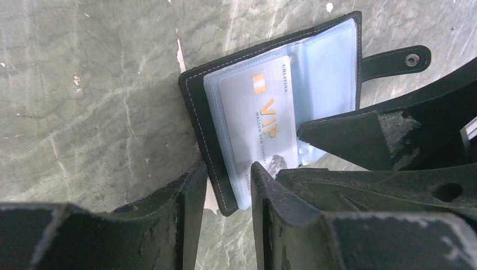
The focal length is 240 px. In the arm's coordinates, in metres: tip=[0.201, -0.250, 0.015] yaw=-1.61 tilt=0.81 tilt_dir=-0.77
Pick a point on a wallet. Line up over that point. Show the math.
Wallet: pixel (305, 70)
Going straight down, the gripper lands at: (226, 164)
Gap right in the image ≈ 0.061 m
Gap up in the image ≈ 0.055 m
Image right, in the arm's axes = (cos(yaw), sin(yaw)) = (cos(-1.61), sin(-1.61)) = (-0.039, -0.999)
Image up, in the arm's axes = (-sin(yaw), cos(yaw)) = (0.999, -0.039)
Move = gap right × image right + gap up × image up = 0.061 × (-0.039, -0.999) + 0.055 × (0.999, -0.039) = (0.053, -0.063) m
Goal = tip + move = (0.201, -0.250) + (0.053, -0.063) = (0.254, -0.313) m
Length of the move = √(0.053² + (-0.063)²) = 0.082 m
Lined up to begin with (within 0.02 m)? 0.082 ≥ 0.02, so no
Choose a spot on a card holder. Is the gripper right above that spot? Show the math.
Card holder: pixel (320, 56)
Going straight down, the gripper lands at: (226, 164)
Gap right in the image ≈ 0.074 m
Gap up in the image ≈ 0.064 m
Image right, in the arm's axes = (cos(yaw), sin(yaw)) = (cos(-1.61), sin(-1.61)) = (-0.039, -0.999)
Image up, in the arm's axes = (-sin(yaw), cos(yaw)) = (0.999, -0.039)
Move = gap right × image right + gap up × image up = 0.074 × (-0.039, -0.999) + 0.064 × (0.999, -0.039) = (0.061, -0.076) m
Goal = tip + move = (0.201, -0.250) + (0.061, -0.076) = (0.262, -0.326) m
Length of the move = √(0.061² + (-0.076)²) = 0.097 m
Lined up (within 0.02 m)? 0.097 ≥ 0.02, so no
